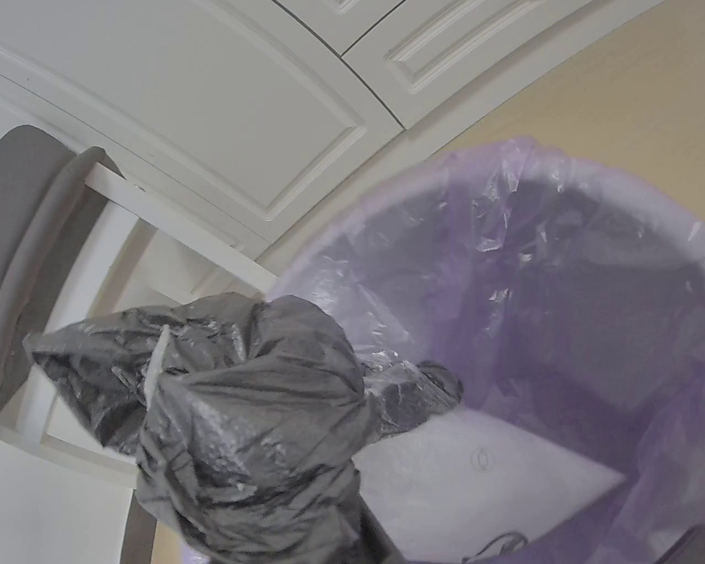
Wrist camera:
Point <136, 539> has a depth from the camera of 0.46 m.
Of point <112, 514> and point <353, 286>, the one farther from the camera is point <112, 514>.
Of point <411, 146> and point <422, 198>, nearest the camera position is point <422, 198>.
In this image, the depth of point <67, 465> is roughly 0.20 m.
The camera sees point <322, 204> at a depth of 0.65 m.
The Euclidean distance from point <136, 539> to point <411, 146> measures 1.24 m.
